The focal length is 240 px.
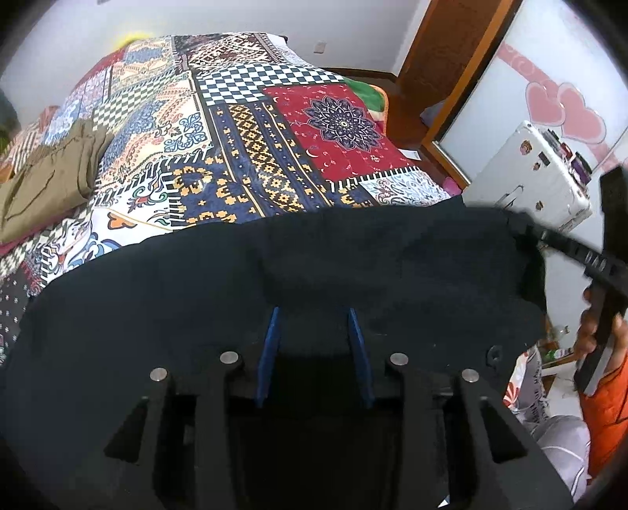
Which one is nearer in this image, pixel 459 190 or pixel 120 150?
pixel 120 150

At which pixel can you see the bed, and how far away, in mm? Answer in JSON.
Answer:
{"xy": [251, 157], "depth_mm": 221}

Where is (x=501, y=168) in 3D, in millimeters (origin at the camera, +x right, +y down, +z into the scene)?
(667, -304, 633)

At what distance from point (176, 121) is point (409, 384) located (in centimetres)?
31.8

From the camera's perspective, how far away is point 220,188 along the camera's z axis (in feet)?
0.64

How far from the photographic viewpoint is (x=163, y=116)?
0.22 meters

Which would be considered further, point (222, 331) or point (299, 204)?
point (299, 204)

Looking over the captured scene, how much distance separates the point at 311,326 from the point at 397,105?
74.73 inches

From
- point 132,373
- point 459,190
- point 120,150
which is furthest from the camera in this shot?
point 459,190

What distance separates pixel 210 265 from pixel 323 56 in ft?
6.35

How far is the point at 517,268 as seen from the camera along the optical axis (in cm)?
13.8

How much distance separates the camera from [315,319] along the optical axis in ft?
0.39

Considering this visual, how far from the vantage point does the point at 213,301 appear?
10.8cm

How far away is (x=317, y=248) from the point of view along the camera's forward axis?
0.456 ft

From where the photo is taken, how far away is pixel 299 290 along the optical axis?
0.403 feet

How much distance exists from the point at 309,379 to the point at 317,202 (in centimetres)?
15.6

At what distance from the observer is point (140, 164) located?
0.19m

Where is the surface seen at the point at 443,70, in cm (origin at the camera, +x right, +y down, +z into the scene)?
(99.4, -141.5, 125.8)
